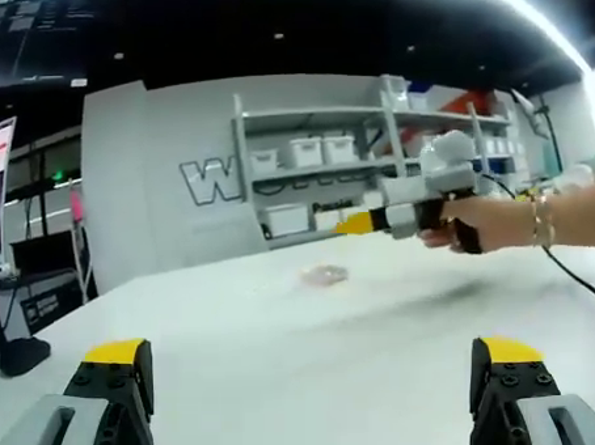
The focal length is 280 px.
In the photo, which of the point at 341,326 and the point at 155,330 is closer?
the point at 341,326

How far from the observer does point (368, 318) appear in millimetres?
334

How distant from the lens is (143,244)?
2.713 m

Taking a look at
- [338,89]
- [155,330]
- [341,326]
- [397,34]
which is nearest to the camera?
[341,326]

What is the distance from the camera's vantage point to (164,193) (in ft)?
9.506

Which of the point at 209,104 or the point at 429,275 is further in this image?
the point at 209,104

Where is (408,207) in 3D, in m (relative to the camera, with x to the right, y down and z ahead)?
(0.128, -0.018, 0.304)

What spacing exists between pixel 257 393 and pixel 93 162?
11.259 ft

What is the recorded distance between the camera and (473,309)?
0.271 metres

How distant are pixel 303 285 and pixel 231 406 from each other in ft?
1.217

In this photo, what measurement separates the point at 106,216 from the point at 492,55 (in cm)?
554.8

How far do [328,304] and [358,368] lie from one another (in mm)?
196

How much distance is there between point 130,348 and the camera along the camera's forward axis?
0.298 ft

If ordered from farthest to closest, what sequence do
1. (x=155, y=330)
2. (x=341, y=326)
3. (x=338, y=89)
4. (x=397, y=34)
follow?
(x=338, y=89) > (x=397, y=34) > (x=155, y=330) > (x=341, y=326)

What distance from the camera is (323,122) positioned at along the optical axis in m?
2.951

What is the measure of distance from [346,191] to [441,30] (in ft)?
8.104

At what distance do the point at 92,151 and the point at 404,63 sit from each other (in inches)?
165.58

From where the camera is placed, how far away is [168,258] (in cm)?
285.9

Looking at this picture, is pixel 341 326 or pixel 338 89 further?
pixel 338 89

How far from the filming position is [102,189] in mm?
2591

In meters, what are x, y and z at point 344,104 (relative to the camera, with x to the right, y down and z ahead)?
(0.603, -1.571, 3.412)

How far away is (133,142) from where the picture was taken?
8.865 feet

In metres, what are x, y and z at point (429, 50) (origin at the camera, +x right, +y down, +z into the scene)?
(1.733, -2.322, 2.894)
